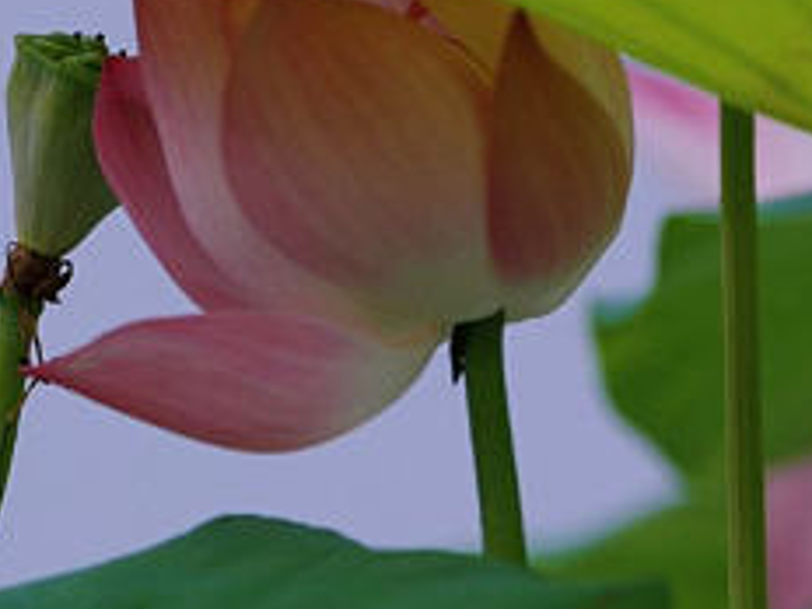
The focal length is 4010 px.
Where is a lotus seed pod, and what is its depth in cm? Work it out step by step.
Location: (57, 141)
Opposite edges: (54, 29), (57, 253)
Apparent size = √((57 - 54)² + (253 - 29)²) = 224 px
Actual size ≈ 6.4 cm
Depth = focal length × actual size / apparent size = 4010 × 6.4 / 224 = 114.6 cm
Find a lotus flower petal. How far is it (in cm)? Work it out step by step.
Location: (243, 376)
Opposite edges: (29, 369), (414, 376)
Apparent size = √((414 - 29)² + (376 - 369)²) = 385 px
Actual size ≈ 10.4 cm
Depth = focal length × actual size / apparent size = 4010 × 10.4 / 385 = 108.3 cm
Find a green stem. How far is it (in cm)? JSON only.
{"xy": [750, 505], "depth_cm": 110.2}
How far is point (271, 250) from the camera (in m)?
1.076
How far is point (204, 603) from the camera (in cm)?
108.0
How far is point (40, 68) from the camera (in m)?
1.140
